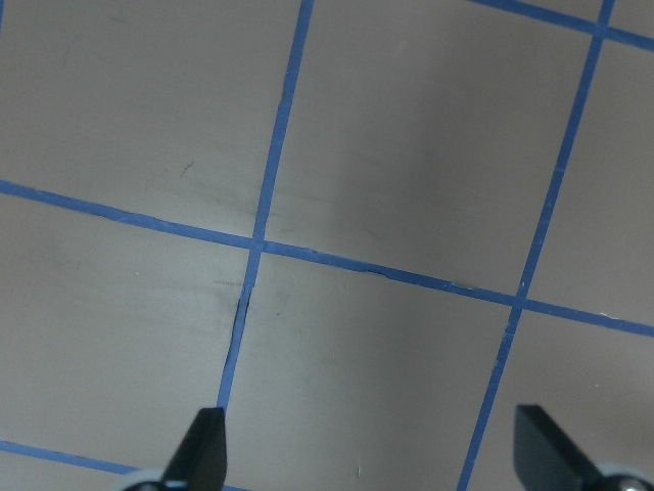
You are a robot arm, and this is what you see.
In this image, the depth of point (17, 303) is roughly 0.414 m.
Measured point to point, point (33, 333) and point (360, 186) are 0.318 m apart.
The estimated distance from point (241, 435) to point (41, 100) is 0.339 m.
